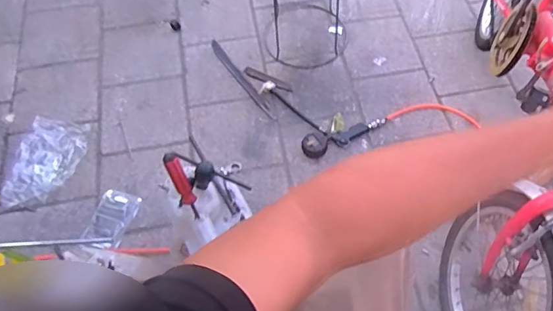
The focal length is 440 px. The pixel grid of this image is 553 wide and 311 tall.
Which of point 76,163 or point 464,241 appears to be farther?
point 76,163

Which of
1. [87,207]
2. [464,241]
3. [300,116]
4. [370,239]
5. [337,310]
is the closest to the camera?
[370,239]

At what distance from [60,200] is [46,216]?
0.052m

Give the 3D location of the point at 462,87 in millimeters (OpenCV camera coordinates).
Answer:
(586, -213, 1334)

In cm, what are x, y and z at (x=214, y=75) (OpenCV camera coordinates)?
(-18.3, -24.7, 142.1)

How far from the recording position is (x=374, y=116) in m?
1.310

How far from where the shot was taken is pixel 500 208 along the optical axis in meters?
0.860

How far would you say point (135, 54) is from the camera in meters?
1.508

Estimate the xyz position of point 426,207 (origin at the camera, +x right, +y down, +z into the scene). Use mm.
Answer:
(120, 41, 337)

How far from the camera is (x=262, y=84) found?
1.375 meters

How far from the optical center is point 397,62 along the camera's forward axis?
1402 mm

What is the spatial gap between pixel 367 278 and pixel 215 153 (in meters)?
0.807

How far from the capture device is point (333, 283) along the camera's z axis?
541mm

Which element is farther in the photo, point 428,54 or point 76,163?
point 428,54

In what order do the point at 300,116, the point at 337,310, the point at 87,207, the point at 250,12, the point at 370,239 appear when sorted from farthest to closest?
the point at 250,12 > the point at 300,116 > the point at 87,207 > the point at 337,310 > the point at 370,239

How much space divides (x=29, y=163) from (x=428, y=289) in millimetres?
1089

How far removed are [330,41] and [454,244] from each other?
0.784 m

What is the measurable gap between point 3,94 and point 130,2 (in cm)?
49.7

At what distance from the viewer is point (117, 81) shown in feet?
4.765

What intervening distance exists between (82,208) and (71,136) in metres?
0.230

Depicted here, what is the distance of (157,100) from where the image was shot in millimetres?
1394

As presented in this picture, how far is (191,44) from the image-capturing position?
58.85 inches

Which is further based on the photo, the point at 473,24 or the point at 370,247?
the point at 473,24
